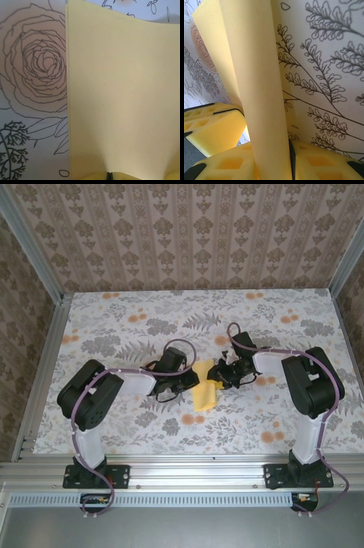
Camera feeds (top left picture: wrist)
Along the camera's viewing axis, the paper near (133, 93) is 9.9cm out.
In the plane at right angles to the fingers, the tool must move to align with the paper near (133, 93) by 1.3cm to the right and 3.8cm up.
